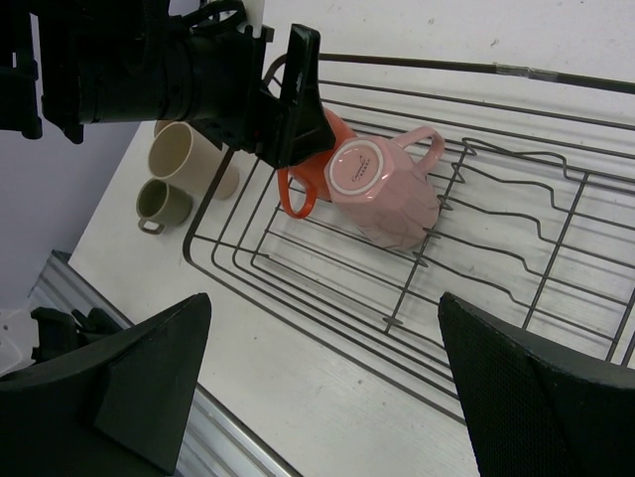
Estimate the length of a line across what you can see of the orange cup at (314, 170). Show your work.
Actual size ≈ 10.8 cm
Opposite edges: (285, 211), (348, 126)
Size in pixels = √((348 − 285)² + (211 − 126)²) = 106 px
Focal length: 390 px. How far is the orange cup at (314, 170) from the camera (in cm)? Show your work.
Distance = focal length × actual size / size in pixels = 390 × 10.8 / 106 = 39.7 cm
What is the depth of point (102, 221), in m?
0.689
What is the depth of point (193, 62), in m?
0.248
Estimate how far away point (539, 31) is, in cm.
40.7
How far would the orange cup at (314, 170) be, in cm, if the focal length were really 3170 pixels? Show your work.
Distance = focal length × actual size / size in pixels = 3170 × 10.8 / 106 = 323.0 cm
